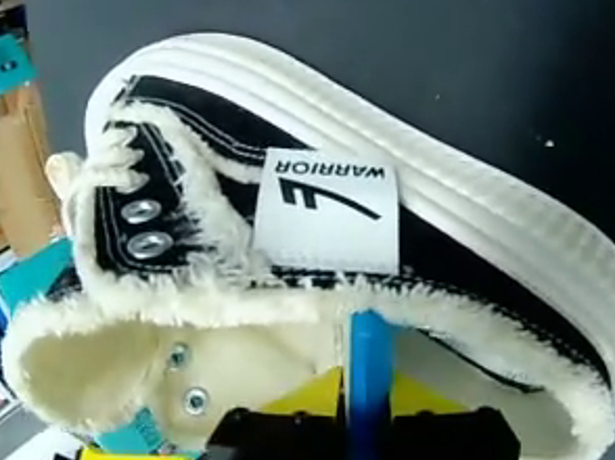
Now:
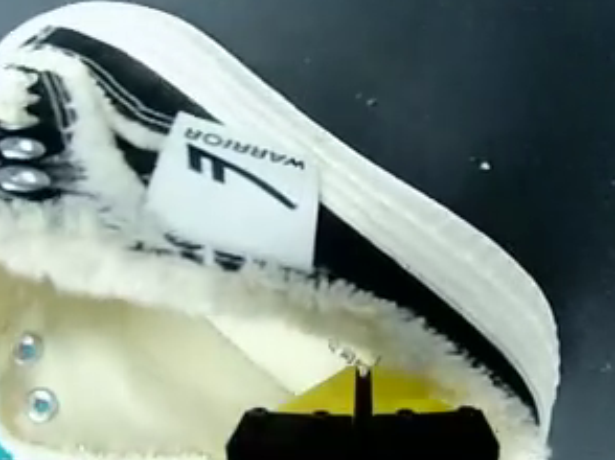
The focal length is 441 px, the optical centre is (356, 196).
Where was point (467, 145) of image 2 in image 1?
[534, 123]
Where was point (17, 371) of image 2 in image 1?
[172, 377]
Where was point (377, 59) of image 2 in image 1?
[438, 51]
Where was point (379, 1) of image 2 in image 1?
out of view
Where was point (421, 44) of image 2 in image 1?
[475, 32]
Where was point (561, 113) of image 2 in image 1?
out of view
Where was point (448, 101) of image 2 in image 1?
[511, 82]
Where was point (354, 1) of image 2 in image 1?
out of view
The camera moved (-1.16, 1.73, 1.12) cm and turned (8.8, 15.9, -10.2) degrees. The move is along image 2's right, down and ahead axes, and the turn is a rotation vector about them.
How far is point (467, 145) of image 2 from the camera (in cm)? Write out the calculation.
Match in image 1: (534, 123)
Lens distortion: too large to triangulate
Estimated depth ≈ 11.5 cm
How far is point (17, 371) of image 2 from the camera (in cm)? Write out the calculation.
Match in image 1: (172, 377)
Lens distortion: too large to triangulate
Estimated depth ≈ 9.3 cm
